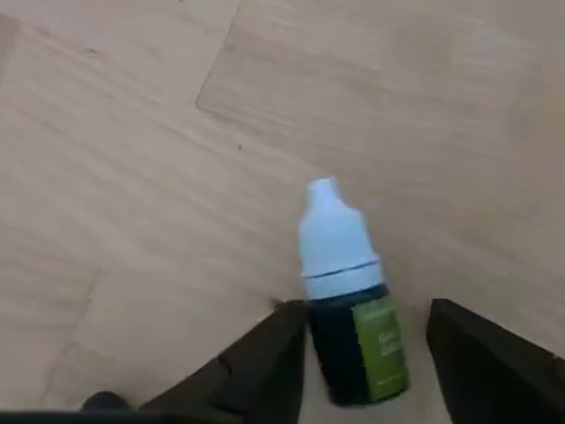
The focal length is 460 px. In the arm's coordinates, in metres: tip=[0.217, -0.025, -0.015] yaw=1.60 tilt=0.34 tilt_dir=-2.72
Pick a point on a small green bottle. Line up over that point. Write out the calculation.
Small green bottle: pixel (346, 306)
Going straight down, the gripper lands at: (366, 316)
Offset right in the picture ≈ -0.004 m
Offset up in the picture ≈ 0.005 m
Picture right, in the arm's axes = (cos(yaw), sin(yaw)) = (cos(1.60), sin(1.60)) = (-0.029, 1.000)
Picture up, in the arm's axes = (-sin(yaw), cos(yaw)) = (-1.000, -0.029)
Move = offset right · picture right + offset up · picture up = -0.004 · (-0.029, 1.000) + 0.005 · (-1.000, -0.029) = (-0.005, -0.004) m
Target = tip + move = (0.217, -0.025) + (-0.005, -0.004) = (0.212, -0.029) m
Length of the move = √((-0.005)² + (-0.004)²) = 0.006 m
Lined up to begin with (within 0.02 m)? 0.006 < 0.02, so yes
